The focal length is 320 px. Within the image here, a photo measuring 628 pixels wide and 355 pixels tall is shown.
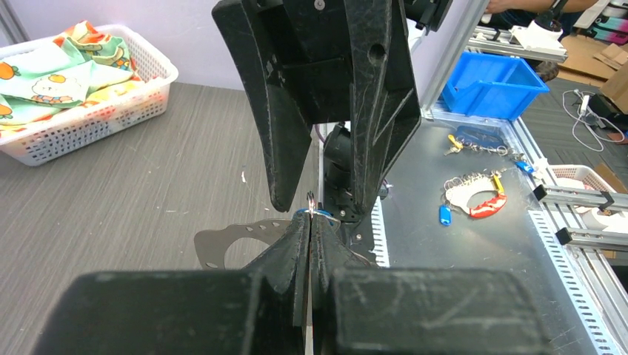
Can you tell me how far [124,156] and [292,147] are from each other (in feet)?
1.85

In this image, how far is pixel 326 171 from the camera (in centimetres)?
66.2

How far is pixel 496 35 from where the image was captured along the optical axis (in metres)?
1.22

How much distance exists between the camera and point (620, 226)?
2.306 feet

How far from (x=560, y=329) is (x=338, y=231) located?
0.41 metres

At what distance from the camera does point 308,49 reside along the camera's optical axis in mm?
187

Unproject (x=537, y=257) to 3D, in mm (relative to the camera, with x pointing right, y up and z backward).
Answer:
(438, -153, -621)

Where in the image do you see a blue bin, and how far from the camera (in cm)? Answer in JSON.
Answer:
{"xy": [492, 85], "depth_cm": 80.8}

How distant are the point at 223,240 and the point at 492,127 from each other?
0.77 meters

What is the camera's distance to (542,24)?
1165 mm

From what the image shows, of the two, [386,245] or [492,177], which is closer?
[386,245]

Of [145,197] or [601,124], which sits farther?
[601,124]

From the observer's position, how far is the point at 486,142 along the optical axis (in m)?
0.83

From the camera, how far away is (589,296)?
0.58 meters

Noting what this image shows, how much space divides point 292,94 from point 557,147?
8.855ft

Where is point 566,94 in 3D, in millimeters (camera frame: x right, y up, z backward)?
(2250, 762, -2821)

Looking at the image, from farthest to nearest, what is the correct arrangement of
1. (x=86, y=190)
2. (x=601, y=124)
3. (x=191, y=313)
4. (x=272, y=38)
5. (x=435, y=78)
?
(x=601, y=124), (x=435, y=78), (x=86, y=190), (x=272, y=38), (x=191, y=313)

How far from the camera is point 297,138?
20.6 centimetres
